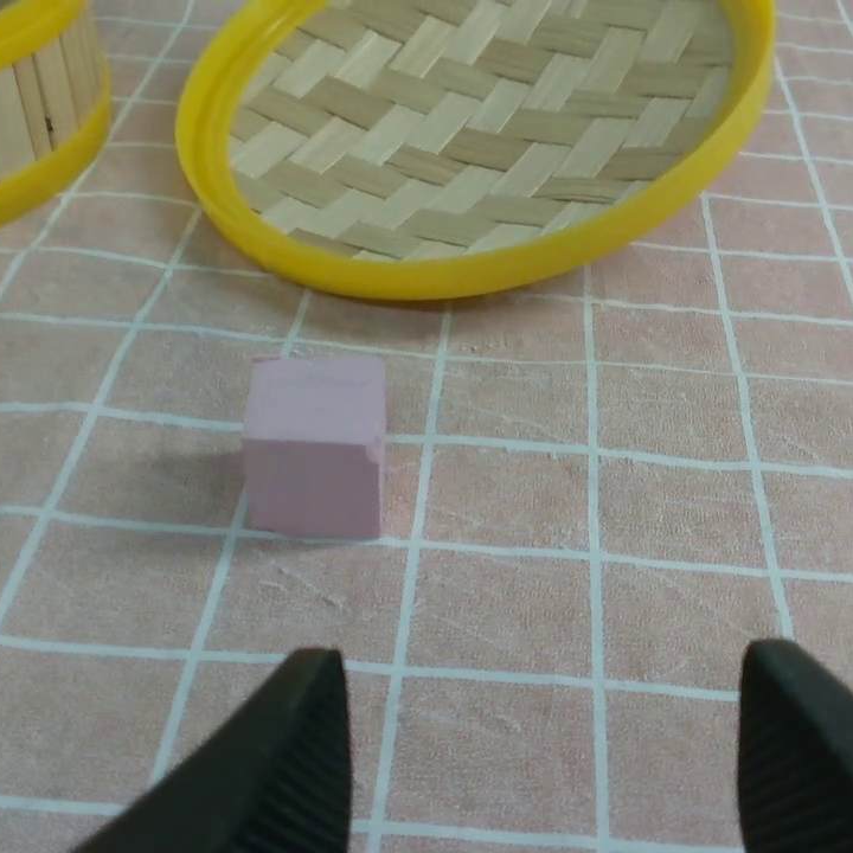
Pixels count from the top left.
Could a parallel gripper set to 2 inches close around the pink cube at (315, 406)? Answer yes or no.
Yes
